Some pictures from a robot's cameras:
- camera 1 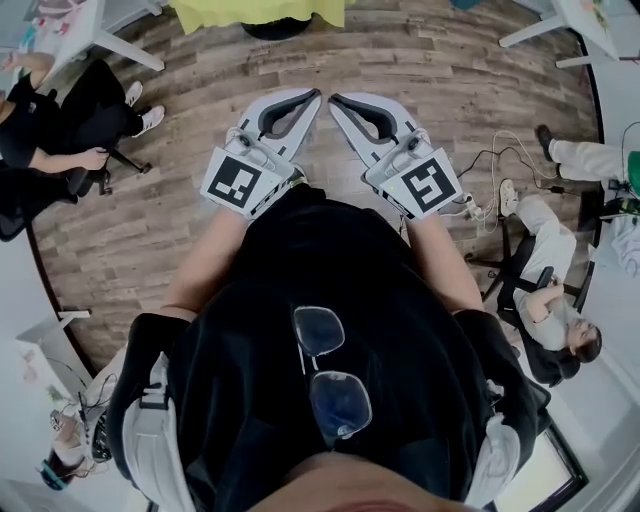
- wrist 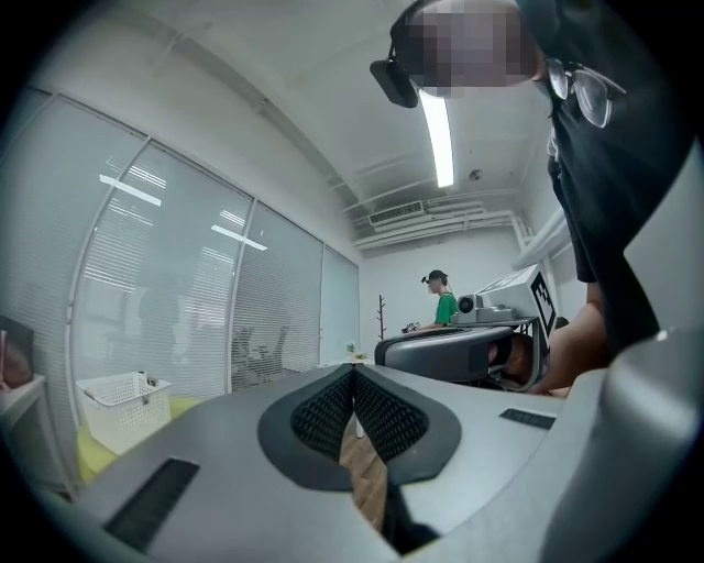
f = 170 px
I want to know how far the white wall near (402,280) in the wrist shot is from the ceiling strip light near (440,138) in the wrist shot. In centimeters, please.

216 centimeters

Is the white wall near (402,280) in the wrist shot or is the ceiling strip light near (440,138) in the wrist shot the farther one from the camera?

the white wall

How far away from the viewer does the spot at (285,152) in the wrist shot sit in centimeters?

169 centimeters

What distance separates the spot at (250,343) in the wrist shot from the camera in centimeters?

117 centimeters

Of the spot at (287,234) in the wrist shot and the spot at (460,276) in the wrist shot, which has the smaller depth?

the spot at (287,234) in the wrist shot

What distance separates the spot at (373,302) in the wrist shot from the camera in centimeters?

289 centimeters

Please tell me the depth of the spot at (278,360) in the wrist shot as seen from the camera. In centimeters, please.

137 centimeters

